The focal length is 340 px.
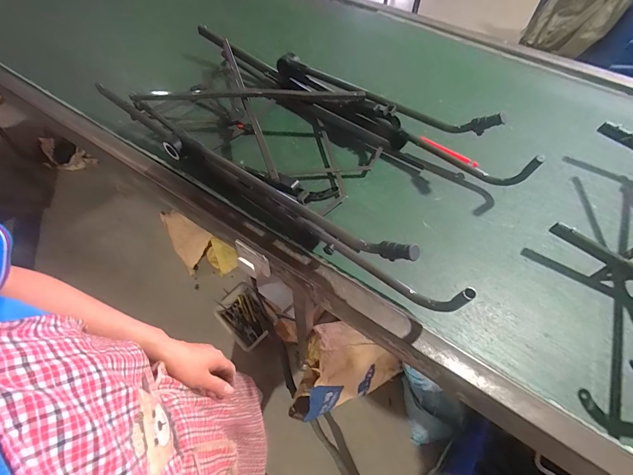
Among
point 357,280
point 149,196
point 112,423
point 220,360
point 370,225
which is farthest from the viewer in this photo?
point 149,196

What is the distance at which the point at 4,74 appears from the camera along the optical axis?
0.903 metres

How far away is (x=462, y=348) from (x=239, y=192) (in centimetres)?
54.1

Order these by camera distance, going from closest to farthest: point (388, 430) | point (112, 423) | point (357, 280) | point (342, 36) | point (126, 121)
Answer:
point (112, 423) < point (357, 280) < point (126, 121) < point (388, 430) < point (342, 36)

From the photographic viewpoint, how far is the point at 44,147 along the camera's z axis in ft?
5.384

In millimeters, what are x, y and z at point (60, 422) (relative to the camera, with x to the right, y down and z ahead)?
(-152, 109, 200)

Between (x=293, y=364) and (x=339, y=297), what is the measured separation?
82.8cm

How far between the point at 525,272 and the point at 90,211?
74.03 inches

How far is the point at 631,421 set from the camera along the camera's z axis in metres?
0.576

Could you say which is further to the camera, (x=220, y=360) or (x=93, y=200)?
(x=93, y=200)

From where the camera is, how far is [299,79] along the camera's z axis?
94.8cm

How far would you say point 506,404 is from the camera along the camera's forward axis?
22.97 inches

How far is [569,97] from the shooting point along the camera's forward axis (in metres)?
1.044

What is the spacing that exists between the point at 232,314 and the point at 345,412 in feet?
1.901

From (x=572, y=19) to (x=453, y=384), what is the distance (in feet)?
7.329

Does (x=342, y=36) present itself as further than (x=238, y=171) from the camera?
Yes

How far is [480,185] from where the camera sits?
2.766ft

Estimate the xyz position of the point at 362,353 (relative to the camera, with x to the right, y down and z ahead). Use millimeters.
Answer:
(140, 356, 1082)

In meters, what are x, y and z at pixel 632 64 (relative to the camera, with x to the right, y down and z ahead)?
(1.628, -0.901, 1.817)

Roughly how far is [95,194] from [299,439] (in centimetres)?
151.5

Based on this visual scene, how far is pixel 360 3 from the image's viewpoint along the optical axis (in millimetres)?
1367

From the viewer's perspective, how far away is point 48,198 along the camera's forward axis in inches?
66.49
